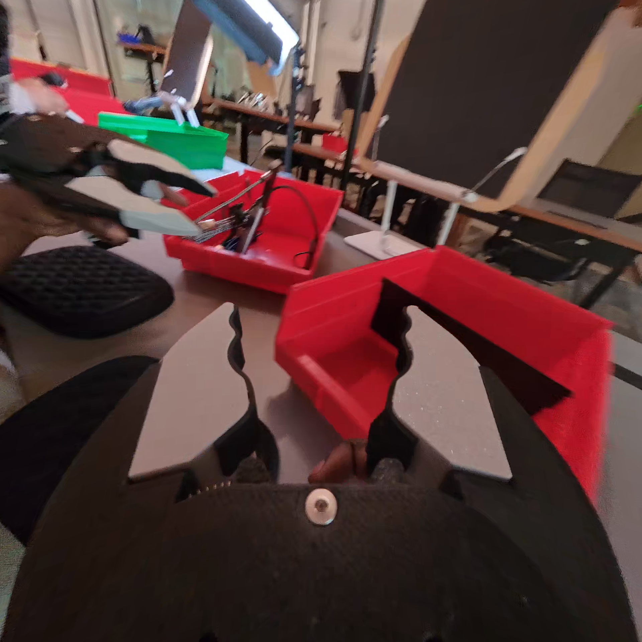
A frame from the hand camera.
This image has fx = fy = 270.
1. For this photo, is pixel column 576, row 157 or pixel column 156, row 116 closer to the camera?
pixel column 156, row 116
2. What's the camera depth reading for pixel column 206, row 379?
8cm
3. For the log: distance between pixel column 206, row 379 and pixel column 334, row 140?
264cm
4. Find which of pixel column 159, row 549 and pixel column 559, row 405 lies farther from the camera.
pixel column 559, row 405
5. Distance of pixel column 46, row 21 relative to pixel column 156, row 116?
198cm
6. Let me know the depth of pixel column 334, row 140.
224cm
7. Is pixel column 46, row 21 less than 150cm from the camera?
no
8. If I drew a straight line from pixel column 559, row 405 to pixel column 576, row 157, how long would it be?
701cm
